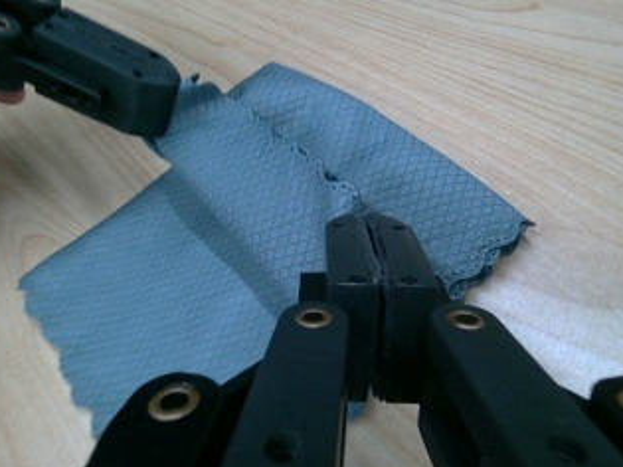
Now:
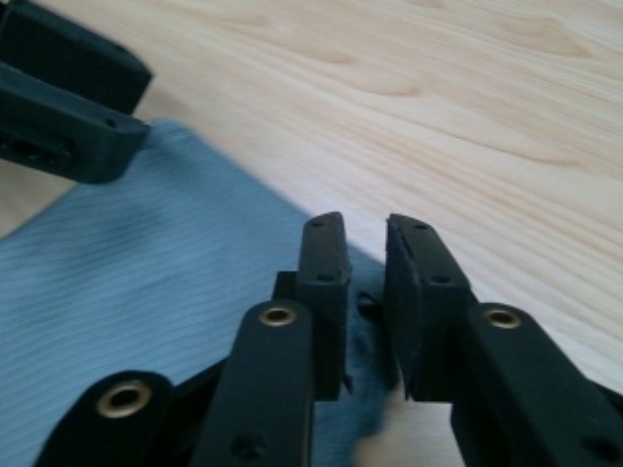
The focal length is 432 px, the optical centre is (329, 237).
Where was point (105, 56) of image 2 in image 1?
moved
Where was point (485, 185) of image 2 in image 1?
[603, 72]
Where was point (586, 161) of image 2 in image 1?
out of view
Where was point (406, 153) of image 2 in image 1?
[525, 53]
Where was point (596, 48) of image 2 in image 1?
out of view
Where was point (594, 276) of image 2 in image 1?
out of view
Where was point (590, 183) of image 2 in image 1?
out of view
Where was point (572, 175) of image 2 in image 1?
out of view
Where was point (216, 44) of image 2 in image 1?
out of view
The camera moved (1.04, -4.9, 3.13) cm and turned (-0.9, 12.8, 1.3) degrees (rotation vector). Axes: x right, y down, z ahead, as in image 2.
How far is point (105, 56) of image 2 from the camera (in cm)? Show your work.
Same point in image 1: it moved, so can't triangulate
Estimated depth ≈ 13.2 cm
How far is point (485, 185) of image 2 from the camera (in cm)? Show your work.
Same point in image 1: (603, 72)
Lens distortion: small
Without the rotation = (603, 72) rotated by (0.9, -12.8, -1.3) degrees = (480, 77)
Shift in y = 77 − 185 = -108 px
Pixels from centre = 77 − 237 = -160 px
Depth = (focal length × move down − pixels from centre × move ahead) ÷ shift = (432 × (-4.9) − (-160) × 3.13) ÷ (-108) = (-2116.8 − (-500.8)) ÷ (-108) = -1616 ÷ (-108) = 15.0 cm
